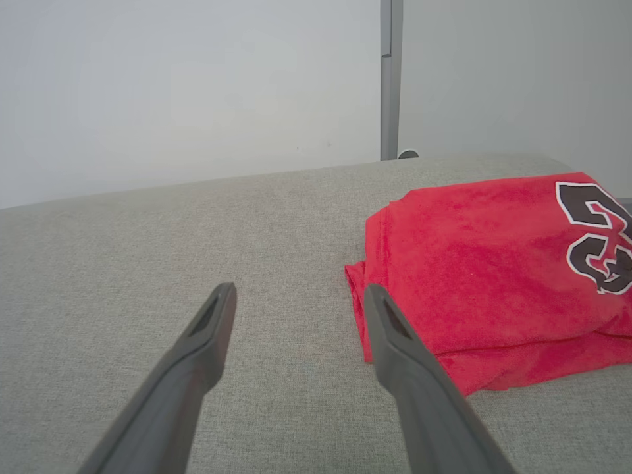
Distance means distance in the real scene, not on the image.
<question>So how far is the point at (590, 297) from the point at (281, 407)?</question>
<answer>Best guess: 21.1 cm.</answer>
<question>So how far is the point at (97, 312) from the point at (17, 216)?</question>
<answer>Best guess: 37.4 cm.</answer>
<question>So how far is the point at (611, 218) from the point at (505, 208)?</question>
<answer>Best guess: 6.9 cm.</answer>
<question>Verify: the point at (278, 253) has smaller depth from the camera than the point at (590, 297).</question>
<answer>No.</answer>
